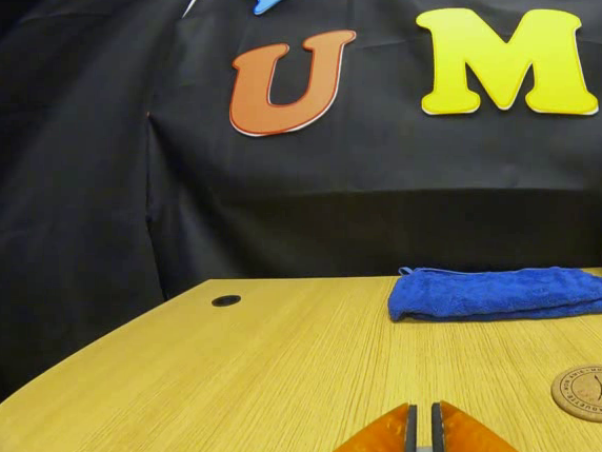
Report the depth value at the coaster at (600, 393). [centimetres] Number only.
15.4
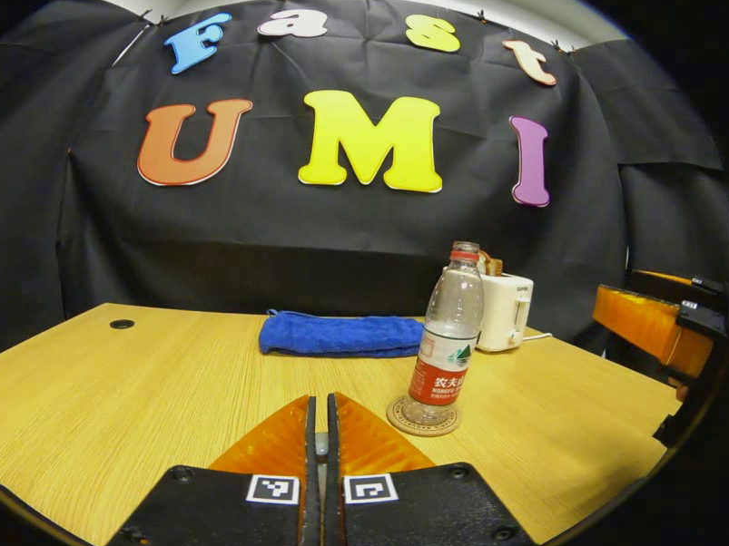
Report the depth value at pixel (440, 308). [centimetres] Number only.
27.2
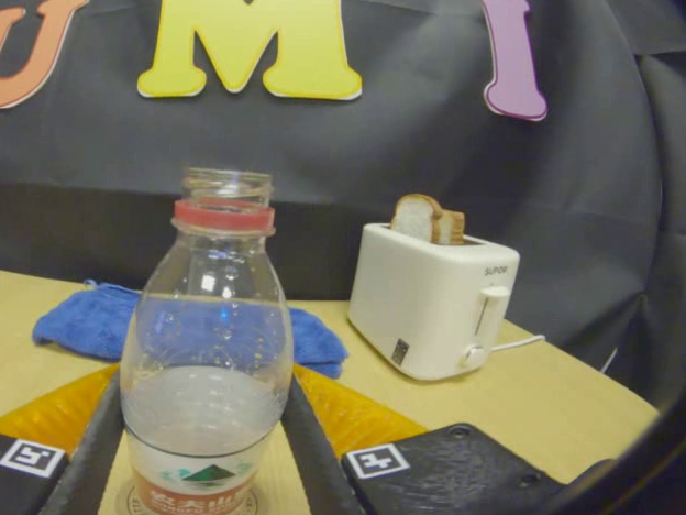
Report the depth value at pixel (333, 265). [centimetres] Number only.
56.1
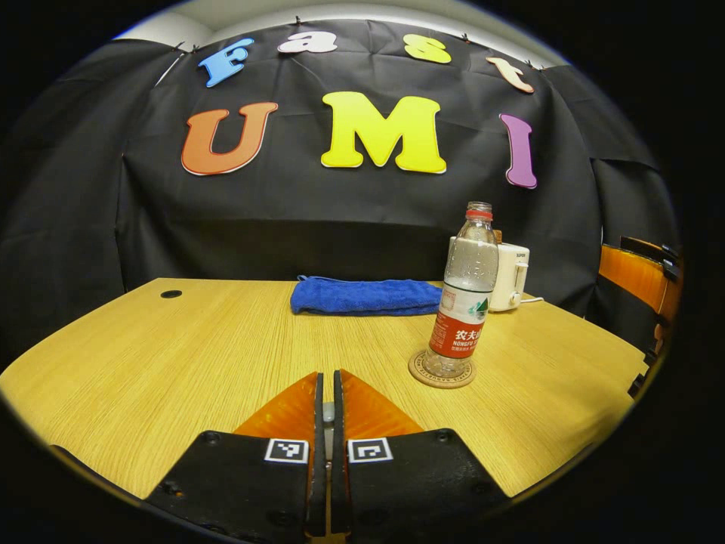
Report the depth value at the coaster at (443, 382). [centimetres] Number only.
24.3
